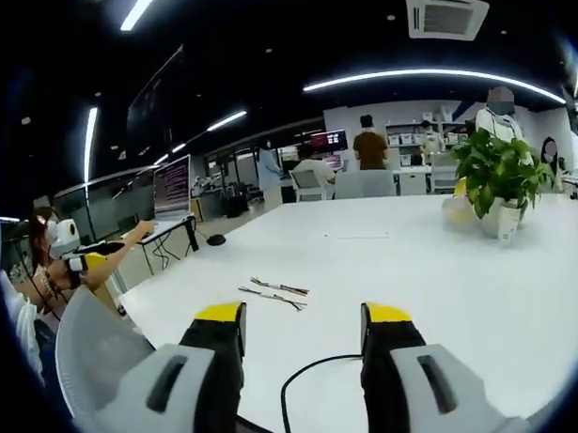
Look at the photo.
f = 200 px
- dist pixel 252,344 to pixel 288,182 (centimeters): 470.5
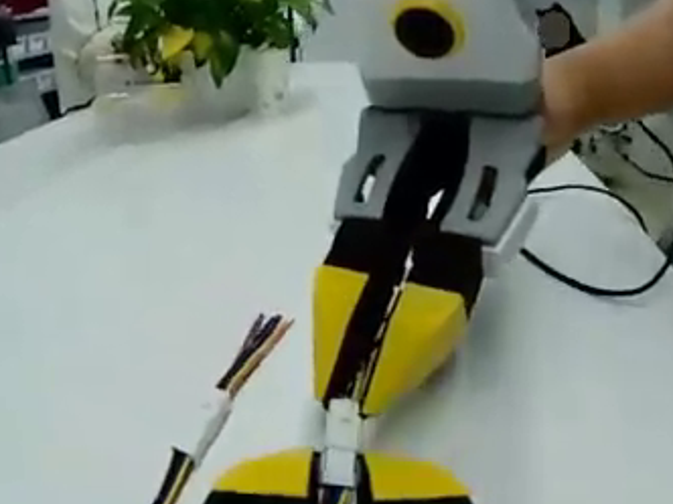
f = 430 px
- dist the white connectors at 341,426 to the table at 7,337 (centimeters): 21.5
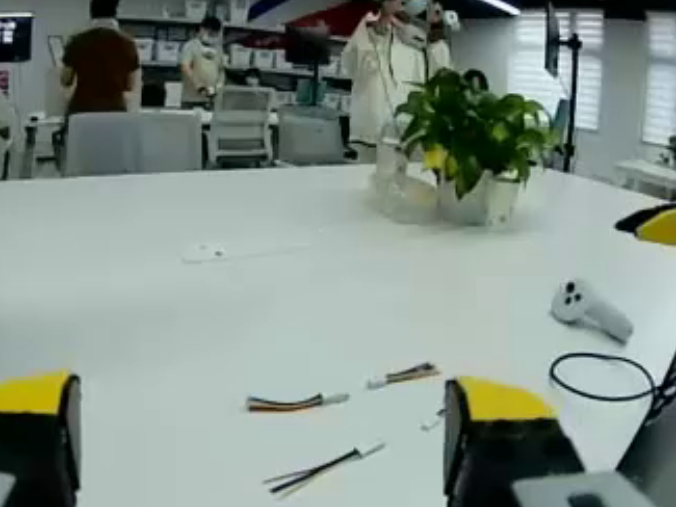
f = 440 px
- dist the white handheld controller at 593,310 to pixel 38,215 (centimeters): 95.8
